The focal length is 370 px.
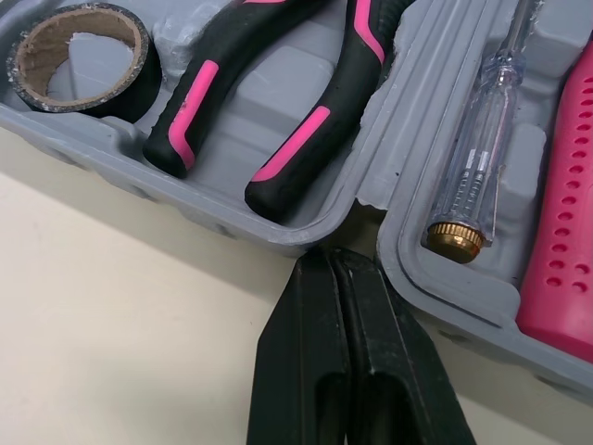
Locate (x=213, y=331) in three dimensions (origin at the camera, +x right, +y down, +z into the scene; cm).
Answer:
(-2.2, 2.8, 9.4)

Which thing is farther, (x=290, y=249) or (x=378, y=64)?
(x=378, y=64)

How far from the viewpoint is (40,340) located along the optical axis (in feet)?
0.301

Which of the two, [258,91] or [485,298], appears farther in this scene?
[258,91]

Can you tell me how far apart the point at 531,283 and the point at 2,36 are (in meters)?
0.159

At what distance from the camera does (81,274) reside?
0.098 m

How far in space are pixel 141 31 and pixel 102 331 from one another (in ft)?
0.290

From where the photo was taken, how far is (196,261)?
0.327 feet

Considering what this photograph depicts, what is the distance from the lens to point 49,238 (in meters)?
0.101

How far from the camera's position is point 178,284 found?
0.320 feet

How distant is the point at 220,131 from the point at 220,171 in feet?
0.042

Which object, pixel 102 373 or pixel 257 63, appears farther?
pixel 257 63

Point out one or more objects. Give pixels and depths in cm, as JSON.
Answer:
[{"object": "brass cap", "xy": [455, 243], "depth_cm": 8.7}, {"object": "black-and-pink-handled pliers", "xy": [296, 140], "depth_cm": 9.5}, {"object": "open grey plastic tool case", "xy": [306, 228], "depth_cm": 8.4}]

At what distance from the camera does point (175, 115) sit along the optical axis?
97 mm

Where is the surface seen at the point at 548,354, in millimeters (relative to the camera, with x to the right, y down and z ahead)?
(51, 27, 75)

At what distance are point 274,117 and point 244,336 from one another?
0.061m

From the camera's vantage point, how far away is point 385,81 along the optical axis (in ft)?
0.351

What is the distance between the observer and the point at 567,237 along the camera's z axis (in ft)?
0.292
